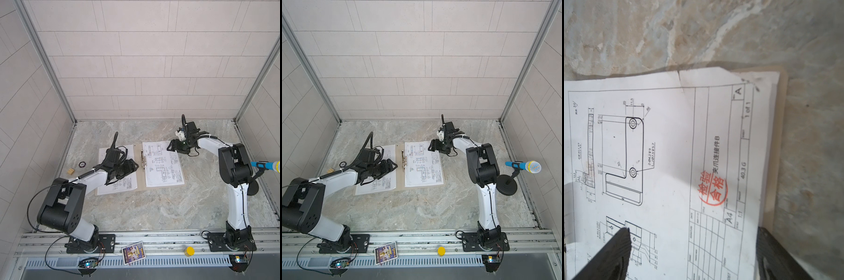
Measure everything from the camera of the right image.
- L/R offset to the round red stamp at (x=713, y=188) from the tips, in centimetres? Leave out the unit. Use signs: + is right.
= 1.6
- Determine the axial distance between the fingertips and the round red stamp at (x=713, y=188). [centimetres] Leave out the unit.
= 2.6
